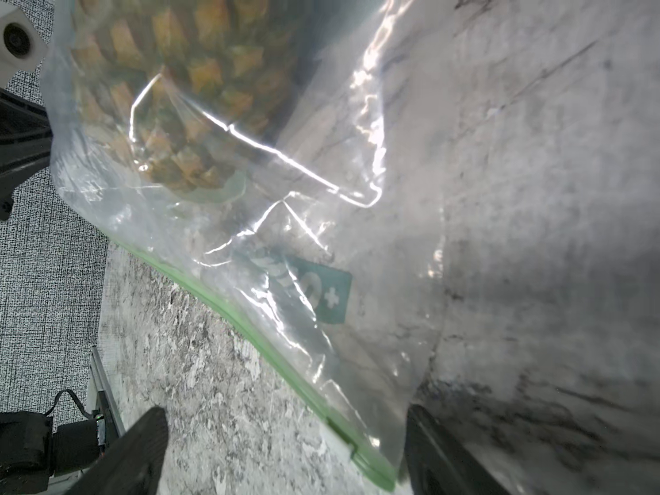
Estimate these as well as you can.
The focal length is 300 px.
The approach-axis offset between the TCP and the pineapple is 0.07 metres.
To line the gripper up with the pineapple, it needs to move 0.03 metres left.
